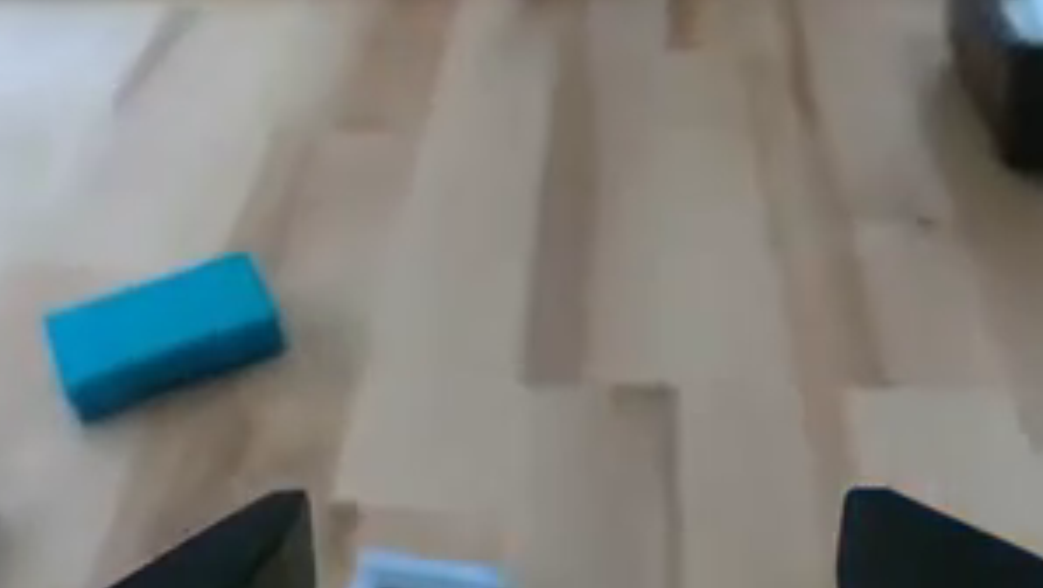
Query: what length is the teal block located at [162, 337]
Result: 6.2 cm
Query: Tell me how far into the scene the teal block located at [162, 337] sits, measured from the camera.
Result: 31.6 cm
